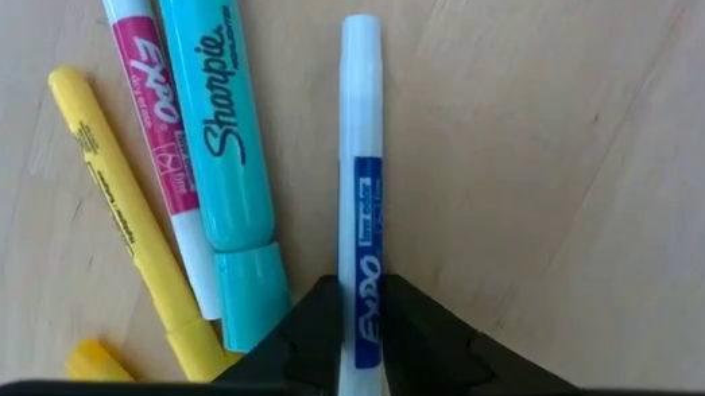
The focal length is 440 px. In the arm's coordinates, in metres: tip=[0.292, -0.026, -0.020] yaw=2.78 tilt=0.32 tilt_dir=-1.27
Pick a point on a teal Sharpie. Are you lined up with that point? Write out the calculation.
Teal Sharpie: at (219, 134)
Where the gripper would land: (348, 293)
Offset right in the picture: about -0.026 m
Offset up in the picture: about 0.039 m
Picture right, in the arm's axes = (cos(yaw), sin(yaw)) = (cos(2.78), sin(2.78)) = (-0.935, 0.354)
Picture up, in the arm's axes = (-sin(yaw), cos(yaw)) = (-0.354, -0.935)
Move = offset right * picture right + offset up * picture up = -0.026 * (-0.935, 0.354) + 0.039 * (-0.354, -0.935) = (0.011, -0.046) m
Target = tip + move = (0.292, -0.026) + (0.011, -0.046) = (0.303, -0.072) m
Length of the move = sqrt(0.011^2 + (-0.046)^2) = 0.047 m
Lined up (within 0.02 m)? 0.047 >= 0.02, so no
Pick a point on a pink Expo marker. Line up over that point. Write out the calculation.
Pink Expo marker: at (152, 121)
Where the gripper would land: (348, 293)
Offset right in the picture: about -0.044 m
Offset up in the picture: about 0.044 m
Picture right, in the arm's axes = (cos(yaw), sin(yaw)) = (cos(2.78), sin(2.78)) = (-0.935, 0.354)
Picture up, in the arm's axes = (-sin(yaw), cos(yaw)) = (-0.354, -0.935)
Move = offset right * picture right + offset up * picture up = -0.044 * (-0.935, 0.354) + 0.044 * (-0.354, -0.935) = (0.026, -0.057) m
Target = tip + move = (0.292, -0.026) + (0.026, -0.057) = (0.318, -0.083) m
Length of the move = sqrt(0.026^2 + (-0.057)^2) = 0.063 m
Already lined up (within 0.02 m)? 0.063 >= 0.02, so no
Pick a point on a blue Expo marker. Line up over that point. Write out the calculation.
Blue Expo marker: at (361, 175)
Where the gripper would land: (348, 293)
Offset right in the picture: about 0.004 m
Offset up in the picture: about 0.031 m
Picture right, in the arm's axes = (cos(yaw), sin(yaw)) = (cos(2.78), sin(2.78)) = (-0.935, 0.354)
Picture up, in the arm's axes = (-sin(yaw), cos(yaw)) = (-0.354, -0.935)
Move = offset right * picture right + offset up * picture up = 0.004 * (-0.935, 0.354) + 0.031 * (-0.354, -0.935) = (-0.015, -0.028) m
Target = tip + move = (0.292, -0.026) + (-0.015, -0.028) = (0.277, -0.054) m
Length of the move = sqrt((-0.015)^2 + (-0.028)^2) = 0.032 m
Already lined up (within 0.02 m)? 0.032 >= 0.02, so no
